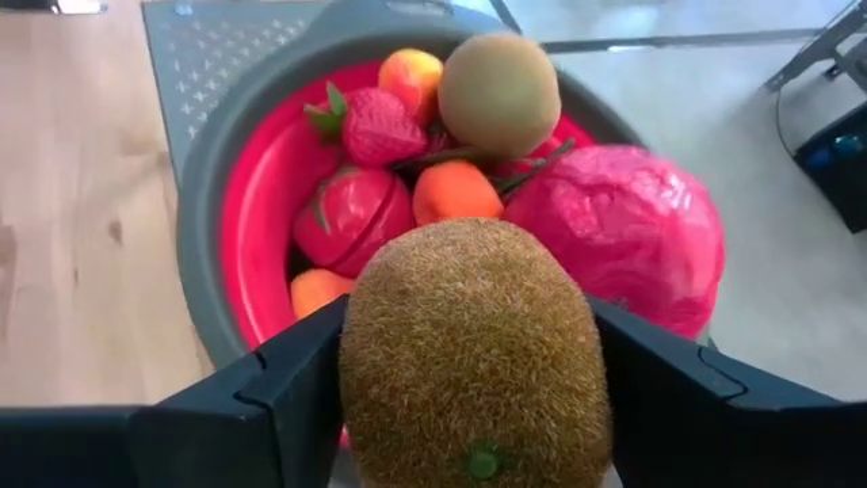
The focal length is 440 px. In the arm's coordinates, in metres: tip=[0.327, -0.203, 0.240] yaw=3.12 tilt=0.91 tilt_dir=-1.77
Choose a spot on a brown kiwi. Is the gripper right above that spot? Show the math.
Brown kiwi: at (472, 359)
Going straight down, the gripper lands at: (473, 316)
Error right in the image ≈ -0.011 m
Error up in the image ≈ -0.020 m
Image right, in the arm's axes = (cos(yaw), sin(yaw)) = (cos(3.12), sin(3.12)) = (-1.000, 0.022)
Image up, in the arm's axes = (-sin(yaw), cos(yaw)) = (-0.022, -1.000)
Move = error right × image right + error up × image up = -0.011 × (-1.000, 0.022) + (-0.020) × (-0.022, -1.000) = (0.011, 0.020) m
Target = tip + move = (0.327, -0.203) + (0.011, 0.020) = (0.338, -0.183) m
Length of the move = √(0.011² + 0.020²) = 0.023 m
Lined up (within 0.02 m)? 0.023 ≥ 0.02, so no
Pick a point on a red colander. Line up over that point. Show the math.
Red colander: at (264, 190)
Going straight down, the gripper lands at: (473, 316)
Error right in the image ≈ -0.066 m
Error up in the image ≈ 0.066 m
Image right, in the arm's axes = (cos(yaw), sin(yaw)) = (cos(3.12), sin(3.12)) = (-1.000, 0.022)
Image up, in the arm's axes = (-sin(yaw), cos(yaw)) = (-0.022, -1.000)
Move = error right × image right + error up × image up = -0.066 × (-1.000, 0.022) + 0.066 × (-0.022, -1.000) = (0.065, -0.067) m
Target = tip + move = (0.327, -0.203) + (0.065, -0.067) = (0.392, -0.270) m
Length of the move = √(0.065² + (-0.067)²) = 0.093 m
Lined up already (within 0.02 m)? 0.093 ≥ 0.02, so no
